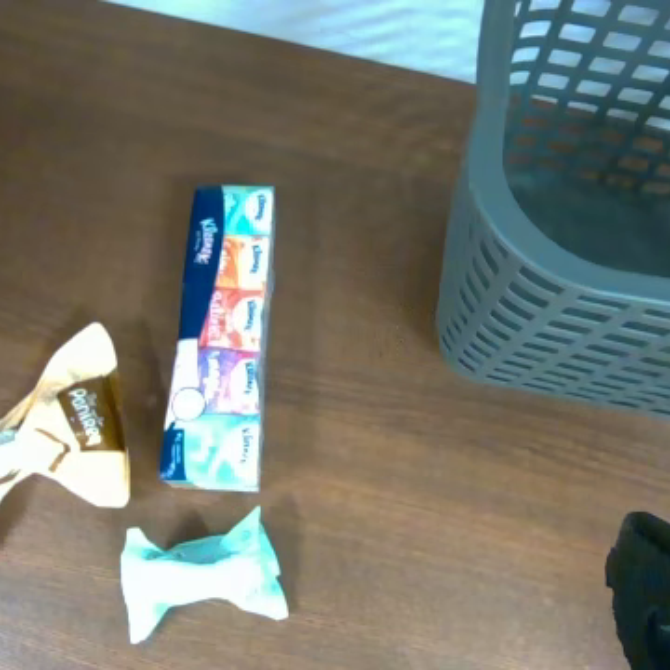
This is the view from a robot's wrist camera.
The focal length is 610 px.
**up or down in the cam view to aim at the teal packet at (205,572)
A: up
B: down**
B

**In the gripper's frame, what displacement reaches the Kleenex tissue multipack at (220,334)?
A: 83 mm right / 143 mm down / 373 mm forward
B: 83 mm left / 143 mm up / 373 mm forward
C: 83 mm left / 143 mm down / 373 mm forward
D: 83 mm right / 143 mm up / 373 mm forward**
C

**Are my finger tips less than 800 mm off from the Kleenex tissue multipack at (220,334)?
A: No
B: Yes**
B

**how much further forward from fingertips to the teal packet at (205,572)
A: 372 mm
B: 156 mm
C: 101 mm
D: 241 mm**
D

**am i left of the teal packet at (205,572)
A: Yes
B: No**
B

